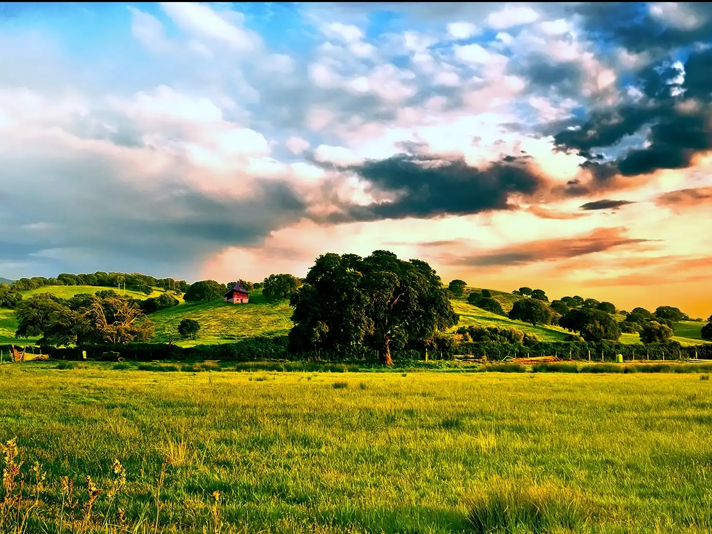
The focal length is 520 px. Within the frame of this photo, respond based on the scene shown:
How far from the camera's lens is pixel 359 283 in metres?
51.8

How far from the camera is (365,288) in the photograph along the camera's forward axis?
51596 millimetres

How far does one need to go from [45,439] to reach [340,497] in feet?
25.8

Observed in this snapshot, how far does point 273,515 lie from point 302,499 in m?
0.84

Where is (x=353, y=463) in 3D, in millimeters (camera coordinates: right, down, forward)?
(-41, 3492, 9210)

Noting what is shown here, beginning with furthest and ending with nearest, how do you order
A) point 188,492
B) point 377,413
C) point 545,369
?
point 545,369 → point 377,413 → point 188,492

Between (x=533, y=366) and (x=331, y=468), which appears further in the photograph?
(x=533, y=366)

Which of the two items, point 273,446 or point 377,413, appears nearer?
point 273,446

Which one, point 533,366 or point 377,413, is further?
point 533,366

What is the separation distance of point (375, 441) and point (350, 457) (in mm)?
1584

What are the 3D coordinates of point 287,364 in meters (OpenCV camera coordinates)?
(-6.20, 8.99, 47.82)

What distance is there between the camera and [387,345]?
176 feet

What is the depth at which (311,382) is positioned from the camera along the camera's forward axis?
28.9m

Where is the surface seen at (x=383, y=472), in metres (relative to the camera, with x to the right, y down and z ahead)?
(0.47, 3.45, 8.69)

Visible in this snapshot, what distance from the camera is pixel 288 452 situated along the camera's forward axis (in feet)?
33.4

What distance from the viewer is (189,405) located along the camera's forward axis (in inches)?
709

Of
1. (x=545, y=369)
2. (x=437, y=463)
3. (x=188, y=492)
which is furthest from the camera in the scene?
(x=545, y=369)

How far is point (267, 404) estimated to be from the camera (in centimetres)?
1801

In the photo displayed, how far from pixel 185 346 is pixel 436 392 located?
6441cm

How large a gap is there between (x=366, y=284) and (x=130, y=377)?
23.8 meters

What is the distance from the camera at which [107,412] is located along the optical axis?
16265 millimetres

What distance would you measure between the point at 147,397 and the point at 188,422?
8.04m

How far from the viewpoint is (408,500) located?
7020 millimetres
